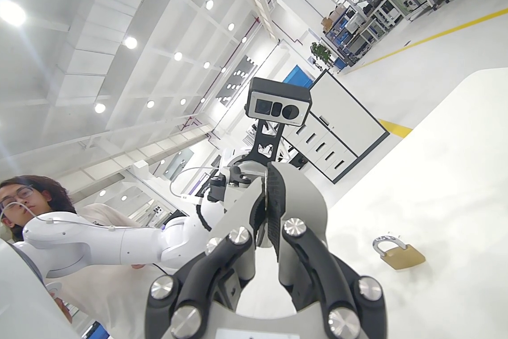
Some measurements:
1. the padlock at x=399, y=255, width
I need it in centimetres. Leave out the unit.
5.5
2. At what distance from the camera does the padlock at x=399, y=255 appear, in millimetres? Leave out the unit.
273
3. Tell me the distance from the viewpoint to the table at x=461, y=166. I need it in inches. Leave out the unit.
11.4
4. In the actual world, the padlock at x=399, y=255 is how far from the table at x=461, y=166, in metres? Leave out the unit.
0.158
